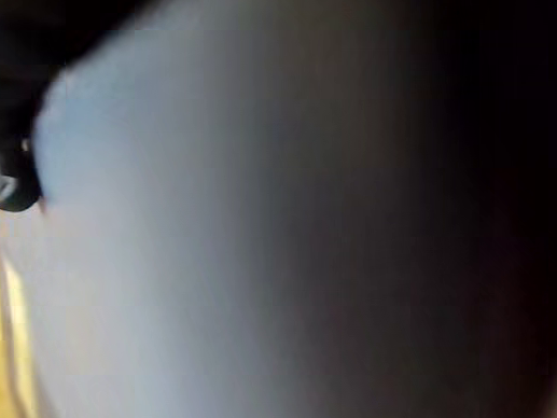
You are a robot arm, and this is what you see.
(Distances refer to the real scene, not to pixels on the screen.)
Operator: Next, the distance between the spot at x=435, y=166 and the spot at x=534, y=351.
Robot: Just about 53 mm.
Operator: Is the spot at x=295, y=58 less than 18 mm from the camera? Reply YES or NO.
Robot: NO
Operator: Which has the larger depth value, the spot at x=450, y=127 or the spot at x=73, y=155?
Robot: The spot at x=73, y=155 is farther.
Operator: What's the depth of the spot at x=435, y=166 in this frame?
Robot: 44 mm.
